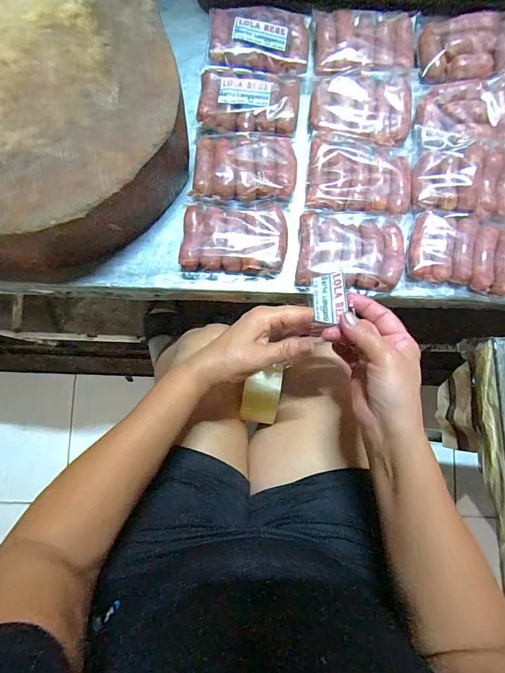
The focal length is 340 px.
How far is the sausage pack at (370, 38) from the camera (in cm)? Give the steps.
Edge pixels: (314, 43), (413, 39)
Physical span ≈ 13.4 cm
Span in the image = √((413 − 314)² + (43 − 39)²) = 99 px
Distance = focal length × physical span / span in the image = 340 × 13.4 / 99 = 46.0 cm
